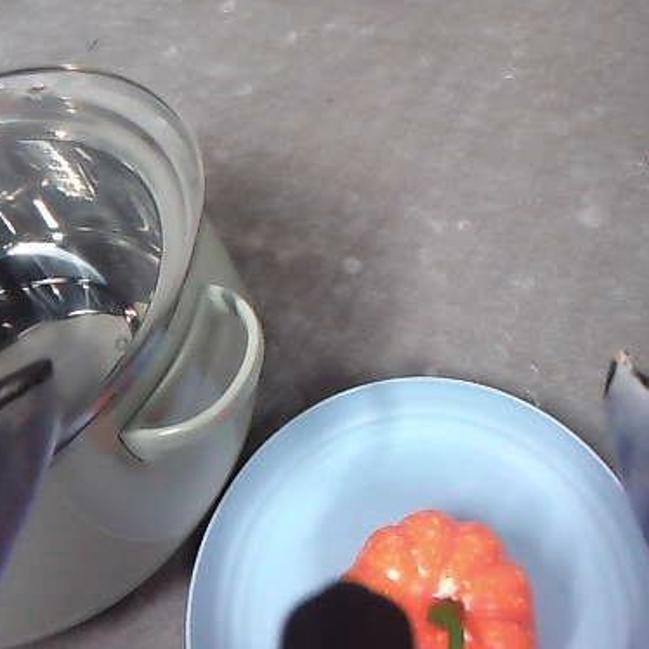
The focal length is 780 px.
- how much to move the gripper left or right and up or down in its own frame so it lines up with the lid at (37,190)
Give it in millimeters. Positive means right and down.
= (-160, 61)
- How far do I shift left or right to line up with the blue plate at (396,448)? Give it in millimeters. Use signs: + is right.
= 32
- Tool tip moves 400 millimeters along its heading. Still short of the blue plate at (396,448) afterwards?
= No
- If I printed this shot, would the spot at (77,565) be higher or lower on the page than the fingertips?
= Lower
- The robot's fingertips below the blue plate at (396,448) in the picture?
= No
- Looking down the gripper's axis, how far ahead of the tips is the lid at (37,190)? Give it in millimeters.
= 288
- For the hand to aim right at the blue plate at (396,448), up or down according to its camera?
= down
